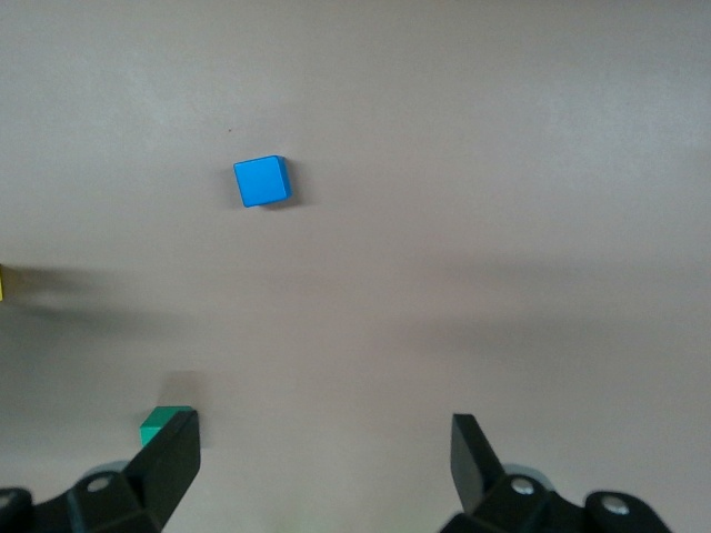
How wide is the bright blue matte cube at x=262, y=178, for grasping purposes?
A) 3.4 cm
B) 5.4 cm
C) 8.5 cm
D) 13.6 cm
B

